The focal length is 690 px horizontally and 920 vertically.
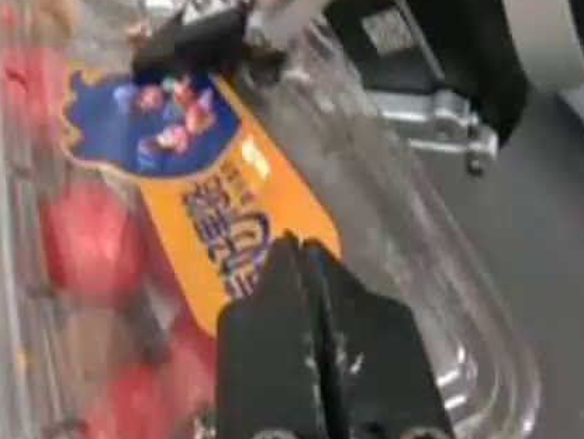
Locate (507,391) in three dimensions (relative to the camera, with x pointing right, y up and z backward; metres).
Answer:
(0.071, -0.043, -0.230)

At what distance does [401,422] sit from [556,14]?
0.080m

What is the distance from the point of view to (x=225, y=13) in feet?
0.626

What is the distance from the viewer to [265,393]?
10.6 cm

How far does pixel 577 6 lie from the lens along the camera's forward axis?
14.5cm

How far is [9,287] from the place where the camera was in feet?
0.603

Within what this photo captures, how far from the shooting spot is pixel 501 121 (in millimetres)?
187

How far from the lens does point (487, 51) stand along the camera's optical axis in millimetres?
168

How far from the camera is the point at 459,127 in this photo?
187 mm

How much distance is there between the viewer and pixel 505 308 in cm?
25.5

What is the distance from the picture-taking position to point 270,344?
4.54 inches

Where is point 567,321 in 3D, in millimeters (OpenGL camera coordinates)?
(103, -29, -265)

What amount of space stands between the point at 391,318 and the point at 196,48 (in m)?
0.099

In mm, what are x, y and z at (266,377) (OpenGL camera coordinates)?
(-4, -19, -108)
